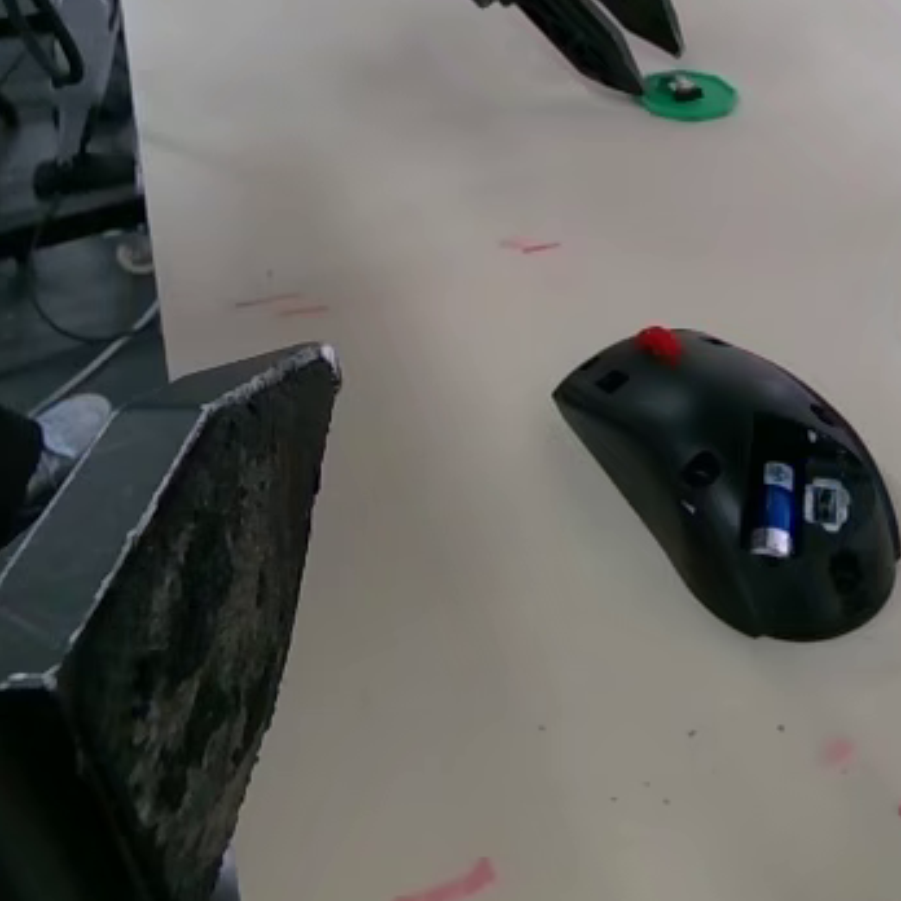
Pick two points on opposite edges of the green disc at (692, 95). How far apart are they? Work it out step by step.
True size ≈ 4.4 cm
Opposite edges: (643, 95), (736, 95)
Size in the image = 736 - 643 = 93 px
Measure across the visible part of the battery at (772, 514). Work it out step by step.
True size ≈ 2.4 cm
Opposite edges: (772, 462), (772, 557)
Size in the image = 557 - 462 = 95 px
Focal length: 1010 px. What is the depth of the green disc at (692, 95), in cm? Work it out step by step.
Depth = focal length · true size / size in the image = 1010 · 4.4 / 93 = 47.8 cm
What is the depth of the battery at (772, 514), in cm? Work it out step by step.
Depth = focal length · true size / size in the image = 1010 · 2.4 / 95 = 25.5 cm
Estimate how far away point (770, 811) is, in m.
0.206
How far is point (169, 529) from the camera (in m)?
0.065
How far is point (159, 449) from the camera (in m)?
0.069
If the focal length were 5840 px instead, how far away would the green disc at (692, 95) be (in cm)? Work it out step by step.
Depth = focal length · true size / size in the image = 5840 · 4.4 / 93 = 276.3 cm
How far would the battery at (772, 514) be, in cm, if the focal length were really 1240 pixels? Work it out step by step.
Depth = focal length · true size / size in the image = 1240 · 2.4 / 95 = 31.3 cm
